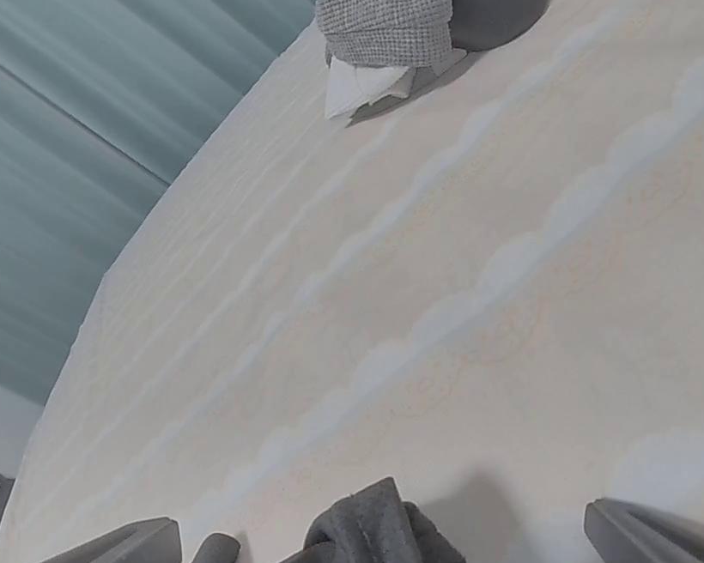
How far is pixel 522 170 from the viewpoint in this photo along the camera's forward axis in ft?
0.502

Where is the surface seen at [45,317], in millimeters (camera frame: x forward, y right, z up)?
(1813, -1407, -155)

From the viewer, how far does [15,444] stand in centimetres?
193.1

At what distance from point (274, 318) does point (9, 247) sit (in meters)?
1.933

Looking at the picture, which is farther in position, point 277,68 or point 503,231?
point 277,68

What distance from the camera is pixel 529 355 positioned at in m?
0.112

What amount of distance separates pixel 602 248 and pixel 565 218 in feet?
0.061

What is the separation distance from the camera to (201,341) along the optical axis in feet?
1.002

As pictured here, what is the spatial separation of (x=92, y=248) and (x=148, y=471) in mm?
1678

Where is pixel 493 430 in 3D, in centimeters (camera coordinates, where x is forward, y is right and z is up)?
(10.8, 3.6, -3.8)

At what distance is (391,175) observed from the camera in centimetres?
22.5

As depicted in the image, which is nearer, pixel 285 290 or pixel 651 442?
pixel 651 442

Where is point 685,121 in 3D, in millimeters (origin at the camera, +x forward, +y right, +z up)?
(109, 99, 49)

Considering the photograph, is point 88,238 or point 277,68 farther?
point 88,238

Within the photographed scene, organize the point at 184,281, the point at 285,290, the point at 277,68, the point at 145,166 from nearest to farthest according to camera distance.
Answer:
1. the point at 285,290
2. the point at 184,281
3. the point at 277,68
4. the point at 145,166

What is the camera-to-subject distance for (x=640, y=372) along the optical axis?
87 millimetres

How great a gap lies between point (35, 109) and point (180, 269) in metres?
1.345

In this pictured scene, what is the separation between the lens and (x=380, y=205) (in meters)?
0.216

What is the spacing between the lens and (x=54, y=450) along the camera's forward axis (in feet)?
1.883

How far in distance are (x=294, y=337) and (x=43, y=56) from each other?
160.0 centimetres

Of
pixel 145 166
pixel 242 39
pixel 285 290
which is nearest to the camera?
pixel 285 290

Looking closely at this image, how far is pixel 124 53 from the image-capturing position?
1.257m

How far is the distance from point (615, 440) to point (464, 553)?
0.045m
